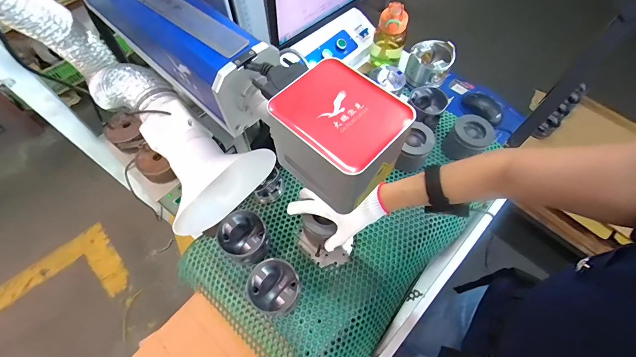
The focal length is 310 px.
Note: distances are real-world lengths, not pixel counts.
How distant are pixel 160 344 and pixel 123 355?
163 mm

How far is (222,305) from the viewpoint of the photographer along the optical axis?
61.0cm

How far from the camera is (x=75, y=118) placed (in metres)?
0.57

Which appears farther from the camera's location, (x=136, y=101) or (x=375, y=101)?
(x=136, y=101)

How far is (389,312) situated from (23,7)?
83.8 cm

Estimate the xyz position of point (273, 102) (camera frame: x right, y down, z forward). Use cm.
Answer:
(-4.3, -7.3, 30.1)

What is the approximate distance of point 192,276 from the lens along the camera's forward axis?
64.3 centimetres

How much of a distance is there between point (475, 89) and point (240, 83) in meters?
0.76

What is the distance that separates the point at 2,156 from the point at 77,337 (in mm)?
1257

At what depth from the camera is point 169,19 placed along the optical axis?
1.279ft

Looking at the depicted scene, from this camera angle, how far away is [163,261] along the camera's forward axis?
1.58 m

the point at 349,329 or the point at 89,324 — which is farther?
the point at 89,324

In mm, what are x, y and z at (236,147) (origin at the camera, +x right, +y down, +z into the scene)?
(-168, -64, 648)

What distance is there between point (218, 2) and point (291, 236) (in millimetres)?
440

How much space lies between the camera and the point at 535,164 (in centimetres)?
38.0

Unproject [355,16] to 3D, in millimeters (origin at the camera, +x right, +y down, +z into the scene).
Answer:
(113, -486, 941)

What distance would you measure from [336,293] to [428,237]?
0.24m

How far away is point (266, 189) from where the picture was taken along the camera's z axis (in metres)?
0.67

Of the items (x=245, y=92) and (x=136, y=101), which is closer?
(x=245, y=92)

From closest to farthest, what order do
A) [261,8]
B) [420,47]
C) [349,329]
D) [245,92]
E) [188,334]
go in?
[245,92]
[261,8]
[349,329]
[420,47]
[188,334]

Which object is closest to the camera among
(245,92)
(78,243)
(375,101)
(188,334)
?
(375,101)

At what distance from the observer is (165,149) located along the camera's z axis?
18.95 inches

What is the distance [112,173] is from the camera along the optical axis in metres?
0.69
